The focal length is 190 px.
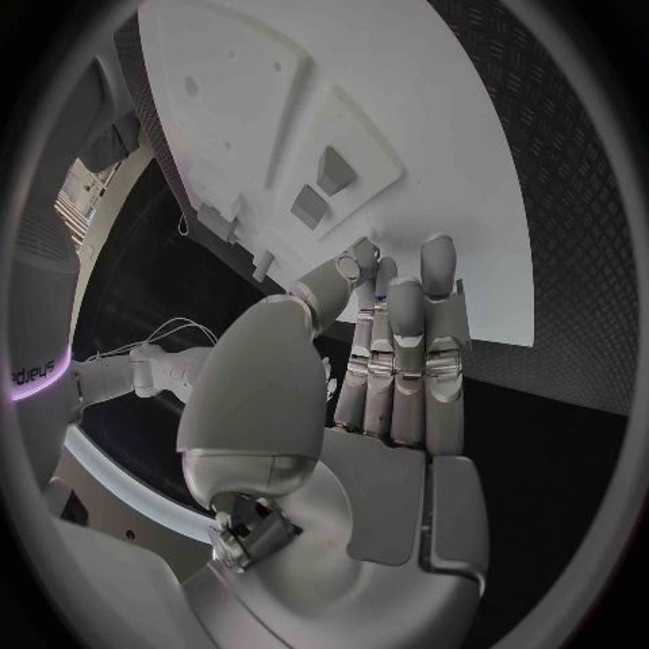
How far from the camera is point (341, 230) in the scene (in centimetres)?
15.4

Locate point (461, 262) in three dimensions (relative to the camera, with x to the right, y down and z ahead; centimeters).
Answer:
(9.5, -3.5, 10.7)

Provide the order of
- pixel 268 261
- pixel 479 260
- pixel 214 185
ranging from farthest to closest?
1. pixel 268 261
2. pixel 214 185
3. pixel 479 260

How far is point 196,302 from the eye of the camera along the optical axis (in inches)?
38.00

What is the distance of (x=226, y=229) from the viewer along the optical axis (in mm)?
245

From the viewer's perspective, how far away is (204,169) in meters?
0.16

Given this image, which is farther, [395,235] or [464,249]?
[395,235]

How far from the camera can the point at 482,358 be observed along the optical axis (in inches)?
7.26

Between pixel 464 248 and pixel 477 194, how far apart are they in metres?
0.04

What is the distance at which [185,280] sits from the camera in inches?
37.73

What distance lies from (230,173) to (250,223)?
0.09 metres

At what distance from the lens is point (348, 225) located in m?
0.14

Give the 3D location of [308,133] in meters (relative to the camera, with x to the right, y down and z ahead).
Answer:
(-0.009, -0.084, 0.080)

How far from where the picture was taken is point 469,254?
9.7 centimetres

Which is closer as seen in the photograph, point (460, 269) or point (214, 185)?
point (460, 269)

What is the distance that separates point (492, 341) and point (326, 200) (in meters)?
0.19

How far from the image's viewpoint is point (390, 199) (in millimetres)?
102

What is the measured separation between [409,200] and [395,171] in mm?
24

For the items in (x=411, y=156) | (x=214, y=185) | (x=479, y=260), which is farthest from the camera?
(x=214, y=185)

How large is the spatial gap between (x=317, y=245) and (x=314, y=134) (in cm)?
11.7

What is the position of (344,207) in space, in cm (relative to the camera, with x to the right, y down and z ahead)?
(1.3, -6.5, 11.9)

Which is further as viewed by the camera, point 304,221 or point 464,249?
point 304,221

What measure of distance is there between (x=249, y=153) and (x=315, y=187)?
0.202 ft
